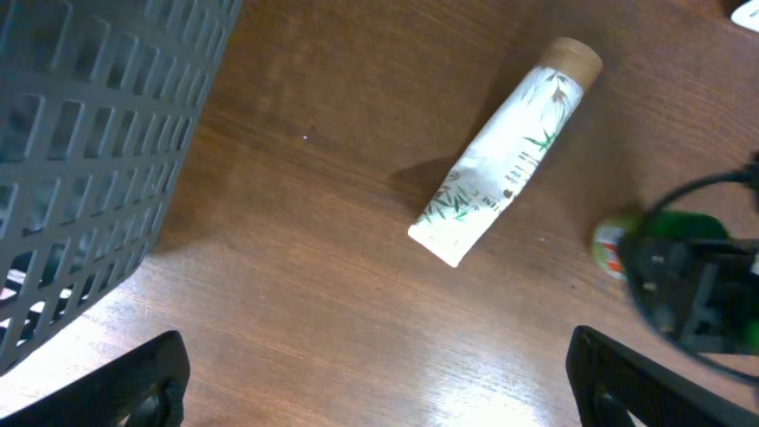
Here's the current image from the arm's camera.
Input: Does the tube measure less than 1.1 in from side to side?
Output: no
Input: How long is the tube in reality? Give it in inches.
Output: I'd put the tube at 8.1 in.
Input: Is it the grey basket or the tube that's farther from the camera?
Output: The tube is further away.
